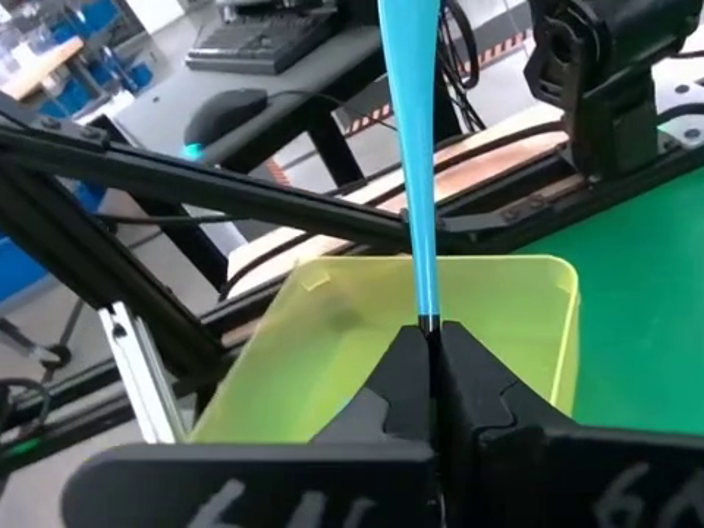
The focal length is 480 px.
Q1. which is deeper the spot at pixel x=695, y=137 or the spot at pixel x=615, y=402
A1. the spot at pixel x=695, y=137

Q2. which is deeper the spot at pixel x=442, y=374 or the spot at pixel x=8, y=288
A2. the spot at pixel x=8, y=288

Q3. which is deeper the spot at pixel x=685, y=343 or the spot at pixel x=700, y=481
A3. the spot at pixel x=685, y=343

